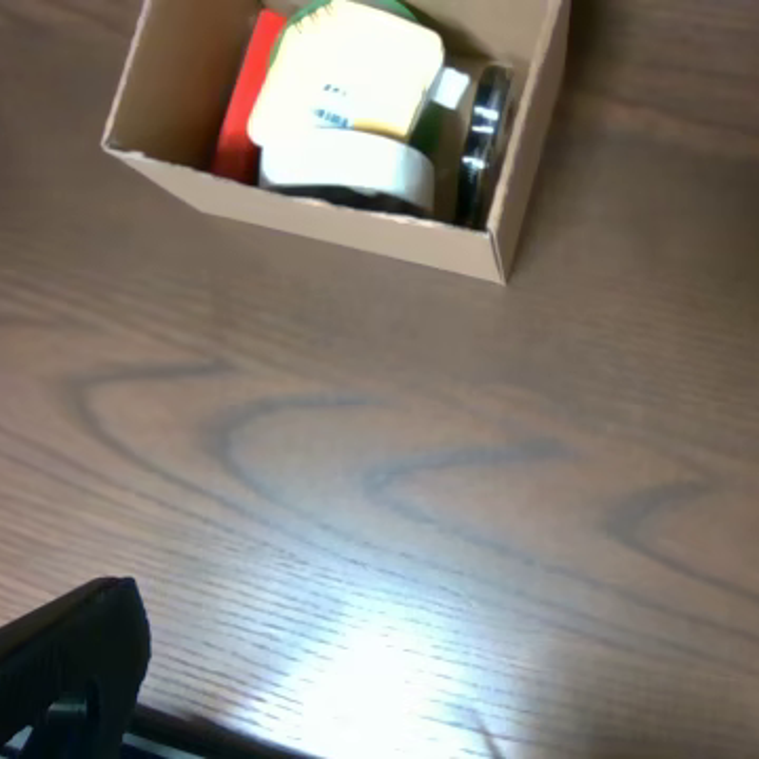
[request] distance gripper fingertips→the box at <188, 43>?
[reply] about 14.0 inches
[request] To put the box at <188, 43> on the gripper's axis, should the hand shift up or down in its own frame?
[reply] up
